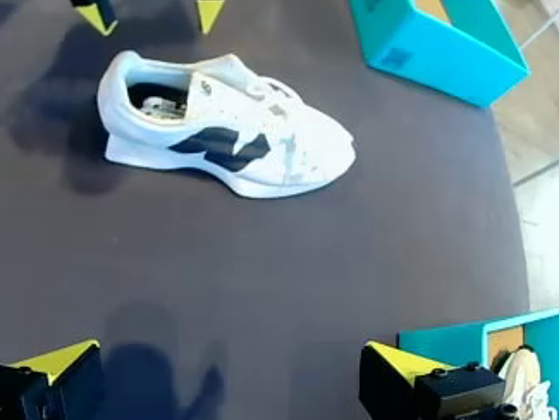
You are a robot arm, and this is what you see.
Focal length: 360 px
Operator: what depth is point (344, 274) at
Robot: 42.2 cm
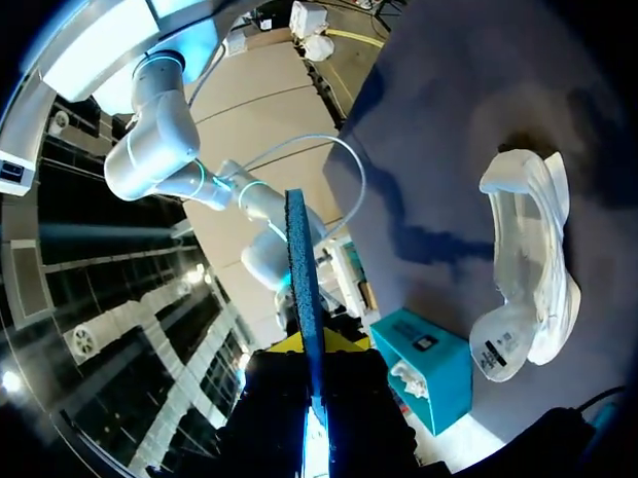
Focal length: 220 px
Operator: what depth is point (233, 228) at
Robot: 204.2 cm
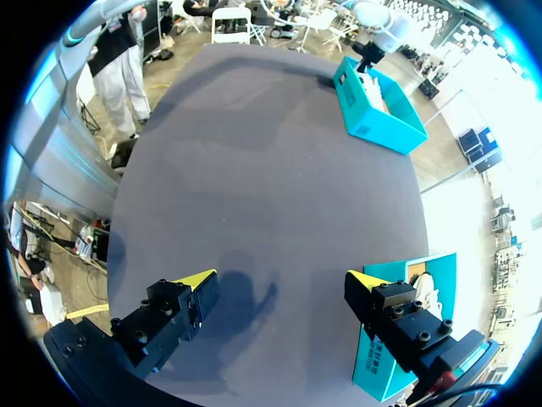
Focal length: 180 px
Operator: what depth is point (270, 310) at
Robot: 32.9 cm
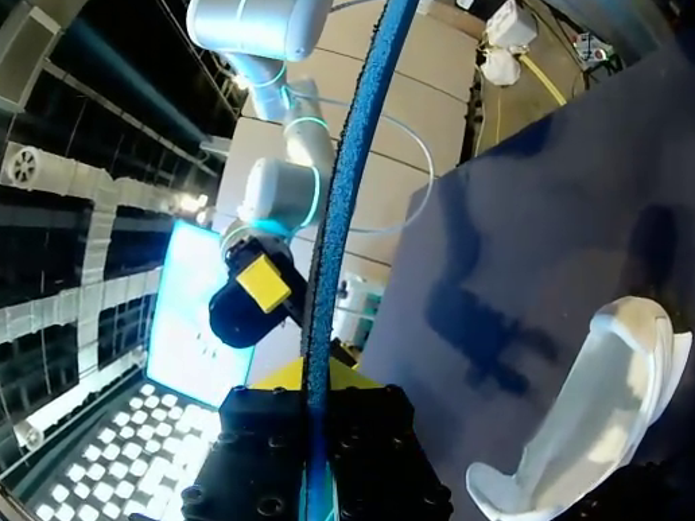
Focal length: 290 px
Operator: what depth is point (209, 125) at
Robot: 551.7 cm
